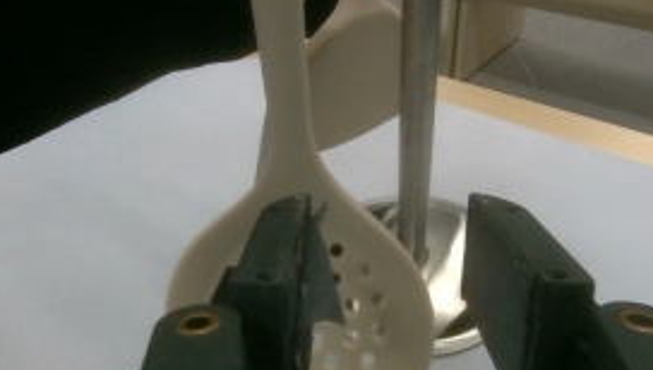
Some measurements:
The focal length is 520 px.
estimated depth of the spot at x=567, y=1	145.3cm
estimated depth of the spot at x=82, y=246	38.4cm
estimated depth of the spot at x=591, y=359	6.9cm
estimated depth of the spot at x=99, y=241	38.8cm
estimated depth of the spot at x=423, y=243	34.2cm
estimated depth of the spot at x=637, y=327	6.7cm
